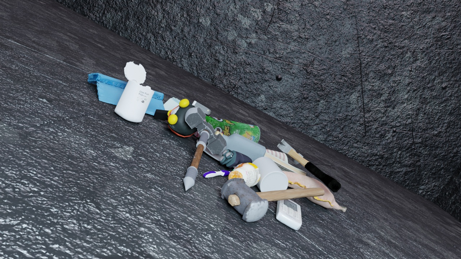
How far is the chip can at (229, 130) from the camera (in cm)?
107.3
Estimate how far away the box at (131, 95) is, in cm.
90.7
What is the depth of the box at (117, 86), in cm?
104.9
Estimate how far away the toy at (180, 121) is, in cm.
98.6
